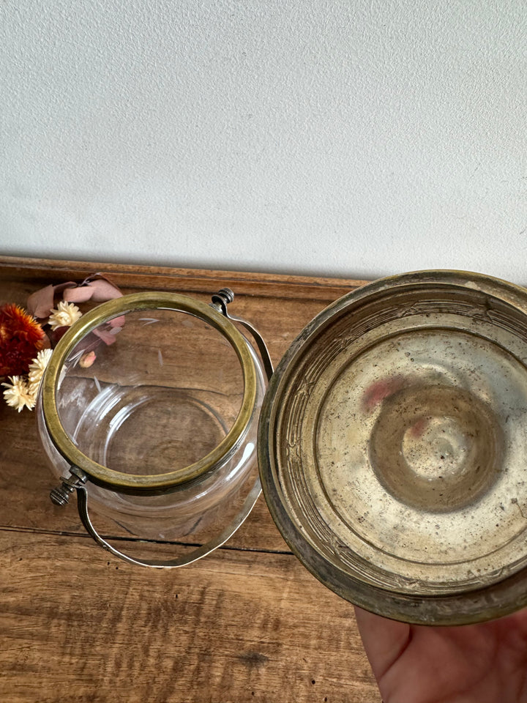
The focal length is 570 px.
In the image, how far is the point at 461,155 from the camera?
396 millimetres

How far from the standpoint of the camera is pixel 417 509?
0.34 m

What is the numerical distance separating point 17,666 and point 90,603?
0.22 feet

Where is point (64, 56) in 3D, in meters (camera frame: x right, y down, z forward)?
(-0.12, -0.18, 0.35)

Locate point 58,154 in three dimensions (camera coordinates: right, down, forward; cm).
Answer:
(-15, -15, 42)

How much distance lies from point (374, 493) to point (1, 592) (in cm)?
30

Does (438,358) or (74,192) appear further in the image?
(74,192)

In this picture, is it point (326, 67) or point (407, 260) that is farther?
point (407, 260)

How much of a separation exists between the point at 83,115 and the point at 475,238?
12.6 inches

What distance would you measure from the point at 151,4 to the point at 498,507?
341 millimetres

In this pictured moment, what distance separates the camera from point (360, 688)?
1.32 ft

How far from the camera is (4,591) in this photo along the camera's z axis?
432mm

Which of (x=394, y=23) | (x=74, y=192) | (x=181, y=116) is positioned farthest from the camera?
(x=74, y=192)

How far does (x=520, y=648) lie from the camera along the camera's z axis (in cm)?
39

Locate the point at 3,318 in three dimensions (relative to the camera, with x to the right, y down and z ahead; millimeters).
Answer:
(-213, -27, 463)

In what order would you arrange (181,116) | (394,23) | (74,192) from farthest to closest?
(74,192)
(181,116)
(394,23)

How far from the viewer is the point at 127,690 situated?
1.33 feet

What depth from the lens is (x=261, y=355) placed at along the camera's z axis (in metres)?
0.45

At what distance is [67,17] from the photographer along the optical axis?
327 millimetres

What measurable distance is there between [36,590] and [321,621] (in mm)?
217

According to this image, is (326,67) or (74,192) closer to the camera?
(326,67)

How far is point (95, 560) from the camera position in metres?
0.44

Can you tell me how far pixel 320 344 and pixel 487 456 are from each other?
12 centimetres
